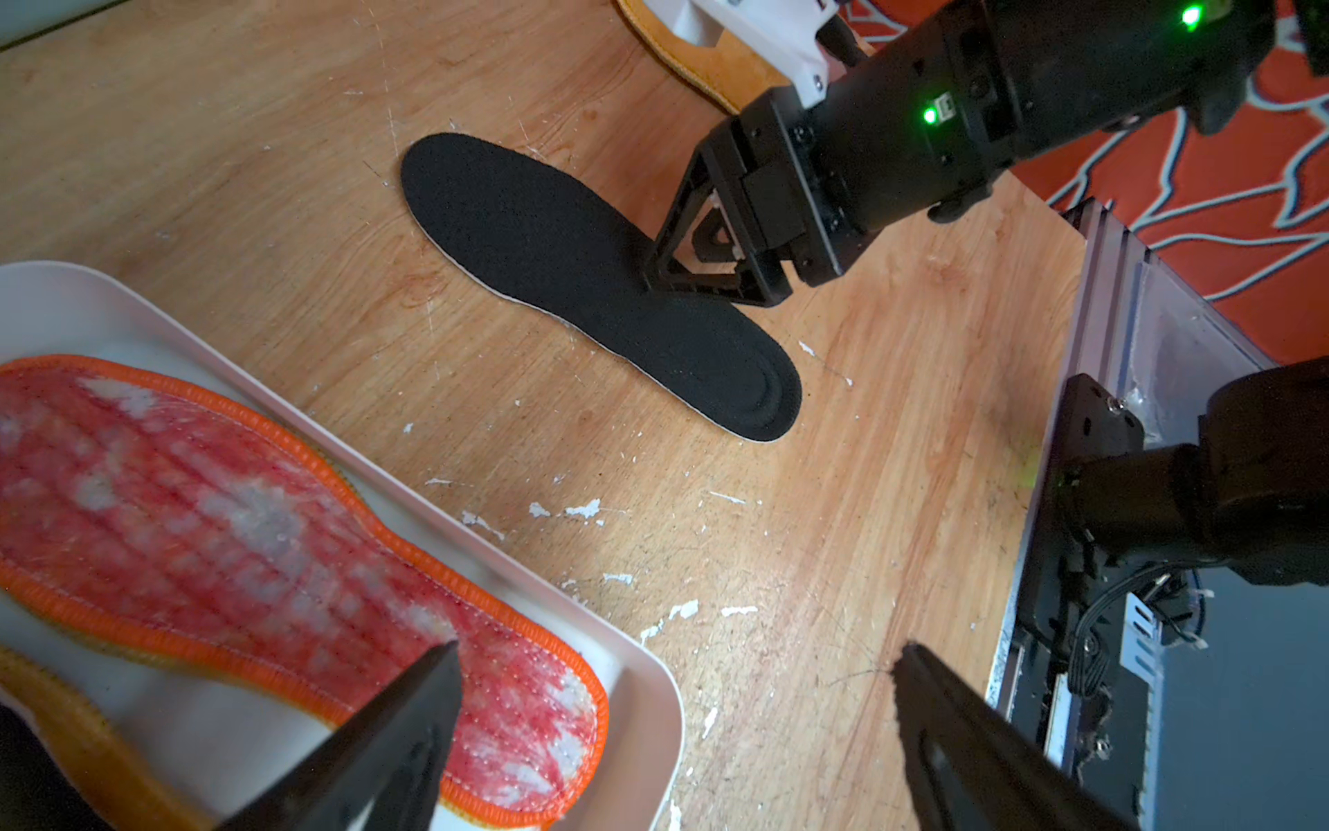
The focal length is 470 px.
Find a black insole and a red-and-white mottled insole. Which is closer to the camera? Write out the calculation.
Black insole: at (519, 223), depth ~ 23.8 cm
Red-and-white mottled insole: at (191, 541), depth ~ 15.0 cm
Depths: 15.0 < 23.8
Closer: red-and-white mottled insole
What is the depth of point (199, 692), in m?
0.154
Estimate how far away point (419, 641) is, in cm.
16.3
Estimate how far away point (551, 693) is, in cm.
17.2
